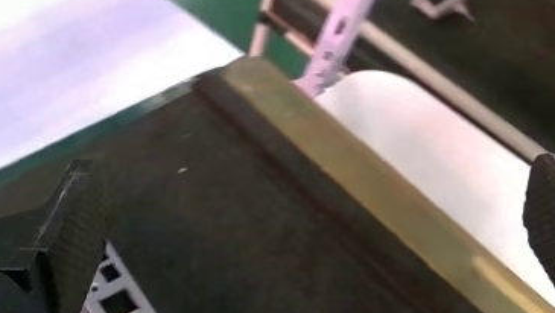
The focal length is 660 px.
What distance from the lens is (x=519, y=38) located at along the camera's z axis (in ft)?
4.184

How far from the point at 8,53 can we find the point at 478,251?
18.31 inches

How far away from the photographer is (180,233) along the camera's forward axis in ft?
1.334

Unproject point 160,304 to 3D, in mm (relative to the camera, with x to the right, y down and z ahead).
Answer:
(-66, 84, 375)

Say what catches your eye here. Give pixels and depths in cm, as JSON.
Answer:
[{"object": "container", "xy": [441, 163], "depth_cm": 52.8}]

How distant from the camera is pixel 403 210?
17.57 inches

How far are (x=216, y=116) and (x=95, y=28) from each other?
0.913ft

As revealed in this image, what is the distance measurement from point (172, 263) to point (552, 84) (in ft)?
3.328

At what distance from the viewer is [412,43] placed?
3.864 ft

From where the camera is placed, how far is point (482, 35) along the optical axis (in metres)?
1.248

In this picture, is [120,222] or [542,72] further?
[542,72]

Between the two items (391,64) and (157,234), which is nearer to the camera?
(157,234)

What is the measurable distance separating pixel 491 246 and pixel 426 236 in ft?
0.254

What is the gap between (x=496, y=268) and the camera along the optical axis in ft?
1.419

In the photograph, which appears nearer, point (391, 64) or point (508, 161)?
point (508, 161)

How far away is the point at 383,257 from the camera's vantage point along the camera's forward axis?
0.422 m

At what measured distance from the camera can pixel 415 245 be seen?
16.97 inches

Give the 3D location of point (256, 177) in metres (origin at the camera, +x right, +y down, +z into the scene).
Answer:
(-0.014, 0.014, 0.445)
